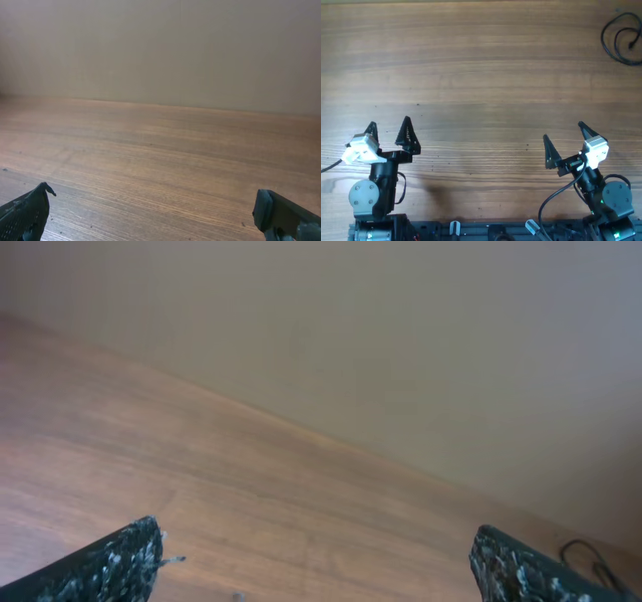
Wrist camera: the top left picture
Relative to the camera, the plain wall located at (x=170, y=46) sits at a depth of 59.4cm.
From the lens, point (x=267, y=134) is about 48.0cm away.
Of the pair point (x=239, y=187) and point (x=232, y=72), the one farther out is point (x=232, y=72).
